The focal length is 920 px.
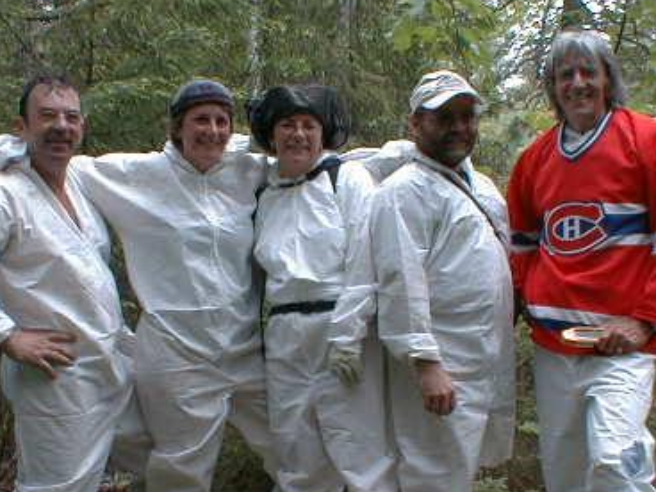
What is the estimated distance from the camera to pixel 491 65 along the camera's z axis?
22.5 feet

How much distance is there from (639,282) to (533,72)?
9719mm

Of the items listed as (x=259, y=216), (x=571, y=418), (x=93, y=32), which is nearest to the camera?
(x=571, y=418)

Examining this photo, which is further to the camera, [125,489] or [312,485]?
[125,489]

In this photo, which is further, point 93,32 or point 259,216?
point 93,32

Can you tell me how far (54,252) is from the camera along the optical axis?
4.19 metres

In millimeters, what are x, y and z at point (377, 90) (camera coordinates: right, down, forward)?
(518, -1661, 10081)

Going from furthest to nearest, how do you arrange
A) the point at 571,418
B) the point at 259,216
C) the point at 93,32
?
the point at 93,32 > the point at 259,216 > the point at 571,418

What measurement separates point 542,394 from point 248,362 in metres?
1.49

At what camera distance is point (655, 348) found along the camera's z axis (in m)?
3.91

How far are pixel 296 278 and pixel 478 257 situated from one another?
0.86 m

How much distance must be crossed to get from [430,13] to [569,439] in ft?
10.9

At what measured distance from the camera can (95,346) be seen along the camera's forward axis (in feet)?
13.8

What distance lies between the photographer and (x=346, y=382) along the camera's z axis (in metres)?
4.31

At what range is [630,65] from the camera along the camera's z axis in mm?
8584

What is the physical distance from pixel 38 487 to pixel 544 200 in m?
2.63

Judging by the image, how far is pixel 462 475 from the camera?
431 centimetres

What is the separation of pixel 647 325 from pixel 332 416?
1481 mm

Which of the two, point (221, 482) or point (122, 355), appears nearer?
point (122, 355)

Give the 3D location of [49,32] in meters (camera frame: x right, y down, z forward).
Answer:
(-1.82, -1.38, 6.04)

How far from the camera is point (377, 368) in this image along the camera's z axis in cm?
441

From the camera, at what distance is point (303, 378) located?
4515mm

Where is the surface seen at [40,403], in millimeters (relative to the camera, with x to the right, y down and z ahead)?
(-1310, 716, 4103)
